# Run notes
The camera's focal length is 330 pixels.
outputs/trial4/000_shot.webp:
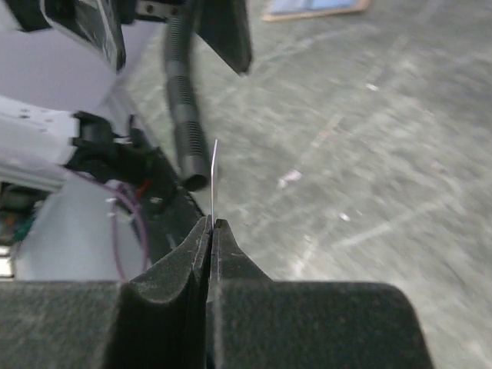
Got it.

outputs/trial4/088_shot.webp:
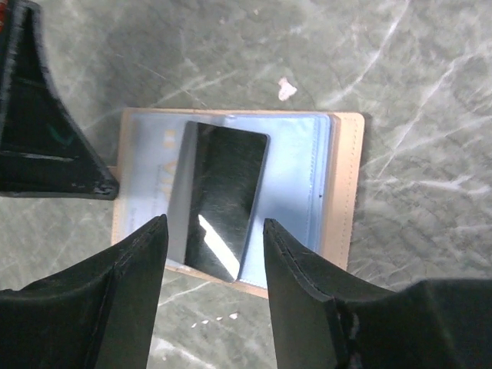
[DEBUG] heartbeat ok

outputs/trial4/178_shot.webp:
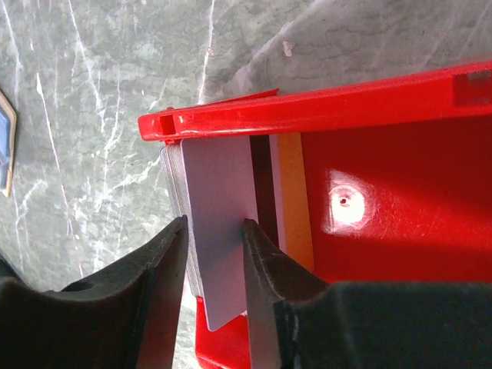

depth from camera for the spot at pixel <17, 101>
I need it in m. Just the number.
0.341

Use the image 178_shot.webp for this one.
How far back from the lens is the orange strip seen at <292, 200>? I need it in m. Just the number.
0.177

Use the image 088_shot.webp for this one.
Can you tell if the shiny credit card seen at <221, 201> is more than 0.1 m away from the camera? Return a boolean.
true

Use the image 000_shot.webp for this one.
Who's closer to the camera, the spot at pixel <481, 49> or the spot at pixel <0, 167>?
spot at pixel <481, 49>

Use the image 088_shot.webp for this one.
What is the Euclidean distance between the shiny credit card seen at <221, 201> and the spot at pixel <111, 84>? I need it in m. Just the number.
0.130

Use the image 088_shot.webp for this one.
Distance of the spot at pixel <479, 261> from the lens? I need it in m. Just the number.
0.154

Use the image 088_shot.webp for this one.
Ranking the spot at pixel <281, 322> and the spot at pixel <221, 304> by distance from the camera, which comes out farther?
spot at pixel <221, 304>

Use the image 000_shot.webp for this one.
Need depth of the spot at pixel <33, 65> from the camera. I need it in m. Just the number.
0.651

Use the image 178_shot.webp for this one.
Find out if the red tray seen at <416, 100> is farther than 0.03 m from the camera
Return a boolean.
true

